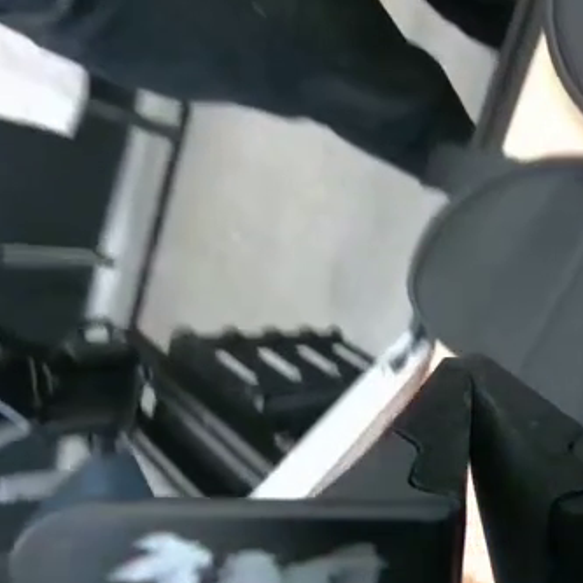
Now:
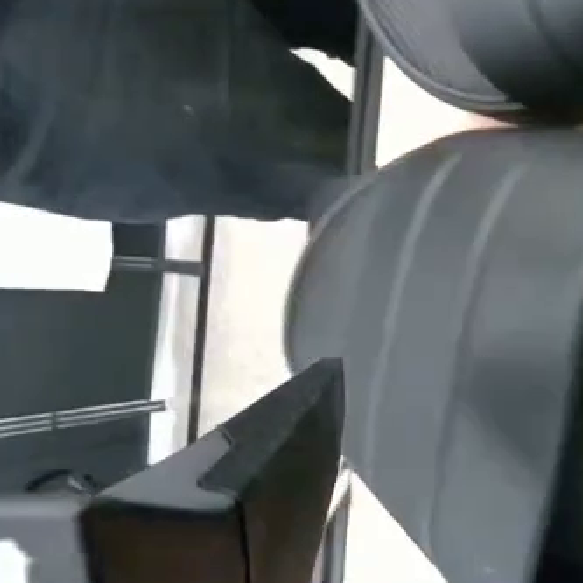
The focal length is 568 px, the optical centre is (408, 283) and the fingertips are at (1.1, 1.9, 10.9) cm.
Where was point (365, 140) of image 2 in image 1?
[498, 123]
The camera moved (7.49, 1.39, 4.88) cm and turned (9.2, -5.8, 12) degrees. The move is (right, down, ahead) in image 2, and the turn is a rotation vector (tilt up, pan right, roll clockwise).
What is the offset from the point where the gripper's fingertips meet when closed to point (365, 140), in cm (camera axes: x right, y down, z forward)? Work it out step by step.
Same point in image 1: (498, 123)
Lens distortion: small
Corrected for the turn = (498, 123) rotated by (-9.2, 5.8, -12) degrees = (528, 195)
Parallax in x = 528 - 365 = 163 px
Pixels from centre = 528 - 408 = 120 px
Depth = (focal length * move right - pixels from centre * move ahead) / parallax = (568 * 7.49 - 120 * 4.88) / 163 = (4254.32 - 585.6) / 163 = 3668.72 / 163 = 22.5 cm
Right of the camera = (x - centre x) * depth / focal length = (365 - 408) * 22.5 / 568 = -1.7 cm
Down from the camera = (y - centre y) * depth / focal length = (140 - 283) * 22.5 / 568 = -5.7 cm
From the fingertips = (right, down, depth) - fingertips = (-1.7, -5.7, 22.5) - (1.1, 1.9, 10.9) = (-2.8, -7.6, 11.6) cm
Would closing now pinch that exact spot? no
